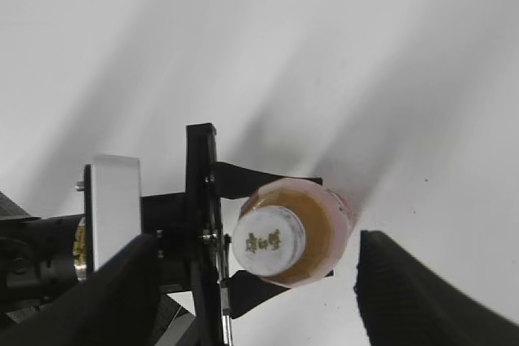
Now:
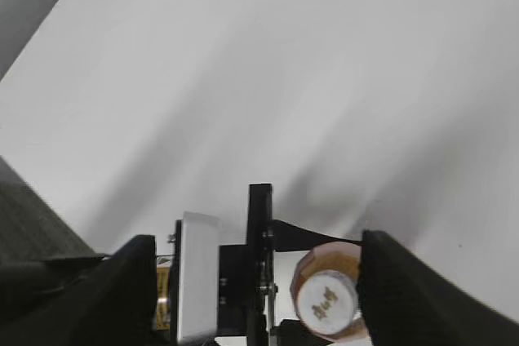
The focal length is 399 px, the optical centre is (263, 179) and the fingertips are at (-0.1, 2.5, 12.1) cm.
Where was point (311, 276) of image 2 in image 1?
[250, 212]
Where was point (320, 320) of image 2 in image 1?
[258, 257]
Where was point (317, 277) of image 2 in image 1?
[256, 212]
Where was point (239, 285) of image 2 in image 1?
[178, 236]
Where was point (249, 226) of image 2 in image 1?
[188, 172]
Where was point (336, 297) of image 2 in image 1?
[278, 233]
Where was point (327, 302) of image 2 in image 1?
[268, 239]
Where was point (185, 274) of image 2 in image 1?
[98, 219]
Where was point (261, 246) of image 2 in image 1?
[204, 193]
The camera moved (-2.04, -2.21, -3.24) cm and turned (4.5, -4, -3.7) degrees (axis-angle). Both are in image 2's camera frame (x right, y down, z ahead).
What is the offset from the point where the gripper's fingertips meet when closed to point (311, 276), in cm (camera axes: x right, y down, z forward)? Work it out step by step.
Same point in image 1: (250, 212)
Lens distortion: small
Without the rotation = (250, 212) rotated by (-4.5, 4, 3.7) degrees = (275, 244)
Disparity in x = 275 − 311 = -36 px
Pixels from centre = 275 − 263 = 12 px
Depth = (focal length × move right − pixels from centre × move ahead) / disparity = (399 × (-2.04) − 12 × (-3.24)) / (-36) = (-813.96 − (-38.88)) / (-36) = -775.08 / (-36) = 21.5 cm
Right of the camera = (x − centre x) × depth / focal length = (311 − 263) × 21.5 / 399 = 2.6 cm
Down from the camera = (y − centre y) × depth / focal length = (276 − 179) × 21.5 / 399 = 5.2 cm
Offset = (right, down, depth) − fingertips = (2.6, 5.2, 21.5) − (-0.1, 2.5, 12.1) = (2.7, 2.7, 9.4) cm
Between the fingers? no
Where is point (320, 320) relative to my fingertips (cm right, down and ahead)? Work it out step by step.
Same point in image 1: (258, 257)
Lens distortion: small
Without the rotation = (258, 257) rotated by (-4.5, 4, 3.7) degrees = (280, 291)
Disparity in x = 280 − 320 = -40 px
Pixels from centre = 280 − 263 = 17 px
Depth = (focal length × move right − pixels from centre × move ahead) / disparity = (399 × (-2.04) − 17 × (-3.24)) / (-40) = (-813.96 − (-55.08)) / (-40) = -758.88 / (-40) = 19.0 cm
Right of the camera = (x − centre x) × depth / focal length = (320 − 263) × 19.0 / 399 = 2.7 cm
Down from the camera = (y − centre y) × depth / focal length = (320 − 179) × 19.0 / 399 = 6.7 cm
Offset = (right, down, depth) − fingertips = (2.7, 6.7, 19.0) − (-0.1, 2.5, 12.1) = (2.8, 4.2, 6.9) cm
Between the fingers? no
